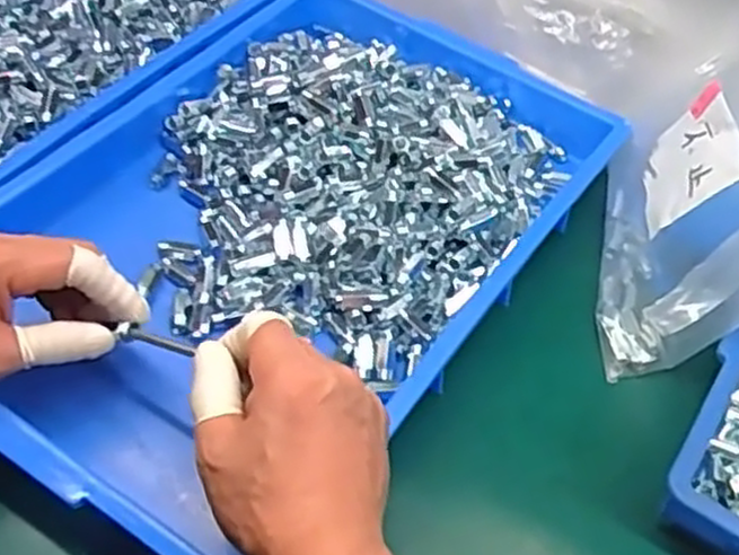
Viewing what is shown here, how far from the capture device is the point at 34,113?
0.596 m

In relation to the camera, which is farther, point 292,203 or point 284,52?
point 284,52

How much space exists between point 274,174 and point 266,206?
24 millimetres

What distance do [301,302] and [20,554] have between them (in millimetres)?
202

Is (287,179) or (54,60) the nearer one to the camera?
(287,179)

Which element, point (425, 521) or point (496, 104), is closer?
point (425, 521)

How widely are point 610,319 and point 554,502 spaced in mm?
129

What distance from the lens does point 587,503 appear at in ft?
1.553

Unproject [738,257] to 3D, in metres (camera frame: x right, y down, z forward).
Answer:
(0.206, -0.011, 0.464)

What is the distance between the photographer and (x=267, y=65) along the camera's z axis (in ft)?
2.105

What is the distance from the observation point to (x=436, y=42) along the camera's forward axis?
0.659 m

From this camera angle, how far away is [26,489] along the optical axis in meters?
0.467

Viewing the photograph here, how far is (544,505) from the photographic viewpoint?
47.0cm

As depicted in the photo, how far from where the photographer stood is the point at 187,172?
0.606 m

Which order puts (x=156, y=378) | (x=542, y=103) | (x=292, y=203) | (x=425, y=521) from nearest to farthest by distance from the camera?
(x=425, y=521) → (x=156, y=378) → (x=292, y=203) → (x=542, y=103)

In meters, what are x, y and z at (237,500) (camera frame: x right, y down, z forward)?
(-0.056, 0.095, 0.373)

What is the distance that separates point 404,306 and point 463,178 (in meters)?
0.102

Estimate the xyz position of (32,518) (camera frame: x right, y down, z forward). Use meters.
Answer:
(-0.175, 0.125, 0.463)

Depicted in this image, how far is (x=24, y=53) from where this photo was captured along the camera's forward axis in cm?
63.1

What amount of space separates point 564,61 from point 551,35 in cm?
2.3

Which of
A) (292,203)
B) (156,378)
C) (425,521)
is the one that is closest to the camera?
(425,521)

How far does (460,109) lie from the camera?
609 millimetres

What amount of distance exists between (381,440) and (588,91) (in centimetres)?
33.8
